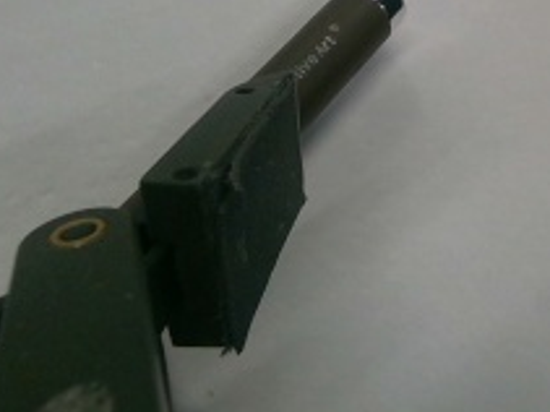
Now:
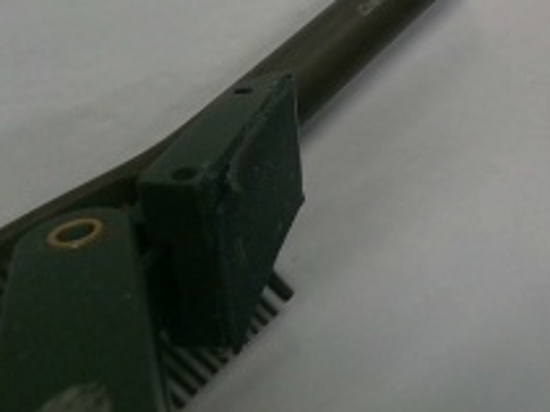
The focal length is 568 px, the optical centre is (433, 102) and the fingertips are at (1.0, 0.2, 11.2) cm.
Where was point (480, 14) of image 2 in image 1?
[415, 69]
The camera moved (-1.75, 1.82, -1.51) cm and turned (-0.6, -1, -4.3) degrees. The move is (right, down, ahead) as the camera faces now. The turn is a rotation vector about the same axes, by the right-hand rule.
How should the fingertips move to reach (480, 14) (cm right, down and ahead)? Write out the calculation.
In image 1: (415, 69)
Lens distortion: small
Corrected for the turn = (415, 69) rotated by (0.6, 1, 4.3) degrees = (428, 62)
Shift in x = 428 - 480 = -52 px
Pixels from centre = 428 - 433 = -5 px
Depth = (focal length · move right - pixels from centre · move ahead) / shift = (568 · (-1.75) - (-5) · (-1.51)) / (-52) = (-994 - 7.55) / (-52) = -1001.55 / (-52) = 19.3 cm
Right of the camera = (x - centre x) · depth / focal length = (480 - 433) · 19.3 / 568 = 1.6 cm
Down from the camera = (y - centre y) · depth / focal length = (14 - 102) · 19.3 / 568 = -3.0 cm
From the fingertips = (right, down, depth) - fingertips = (1.6, -3.0, 19.3) - (1.0, 0.2, 11.2) = (0.6, -3.2, 8.1) cm
Between the fingers? no
